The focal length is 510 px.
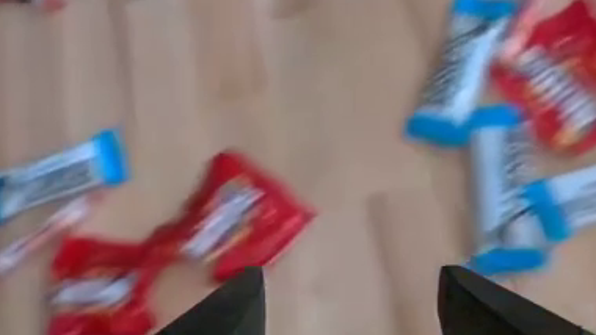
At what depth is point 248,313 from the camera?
0.083 metres

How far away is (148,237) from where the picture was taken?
304 millimetres

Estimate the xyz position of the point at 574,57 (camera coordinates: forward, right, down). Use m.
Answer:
(0.284, 0.155, -0.062)

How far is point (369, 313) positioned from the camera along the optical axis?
0.883 ft

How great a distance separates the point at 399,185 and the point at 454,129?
0.142 feet

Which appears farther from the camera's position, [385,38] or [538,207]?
[385,38]

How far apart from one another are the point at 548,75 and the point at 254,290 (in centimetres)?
25.4

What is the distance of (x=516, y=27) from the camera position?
29.5cm

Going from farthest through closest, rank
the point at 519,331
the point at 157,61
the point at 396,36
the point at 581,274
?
the point at 157,61
the point at 396,36
the point at 581,274
the point at 519,331

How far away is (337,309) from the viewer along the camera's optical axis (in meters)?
0.273

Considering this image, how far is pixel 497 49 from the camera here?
295 millimetres

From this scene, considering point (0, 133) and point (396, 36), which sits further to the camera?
point (0, 133)

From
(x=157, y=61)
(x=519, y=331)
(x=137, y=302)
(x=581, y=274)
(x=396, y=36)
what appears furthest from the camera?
(x=157, y=61)

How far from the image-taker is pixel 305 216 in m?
0.290

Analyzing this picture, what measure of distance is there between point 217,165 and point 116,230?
73mm

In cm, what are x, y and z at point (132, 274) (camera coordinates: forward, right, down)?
(28.6, -9.2, 6.0)

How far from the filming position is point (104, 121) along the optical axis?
33.5 cm

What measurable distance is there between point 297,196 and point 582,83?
0.170 m

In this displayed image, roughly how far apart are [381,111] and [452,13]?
77 millimetres

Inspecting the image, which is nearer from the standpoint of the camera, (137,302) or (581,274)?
(581,274)

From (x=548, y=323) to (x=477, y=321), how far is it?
0.50 inches

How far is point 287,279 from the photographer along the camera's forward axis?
11.12 inches

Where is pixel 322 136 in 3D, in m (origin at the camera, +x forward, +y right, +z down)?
(0.305, 0.015, -0.018)
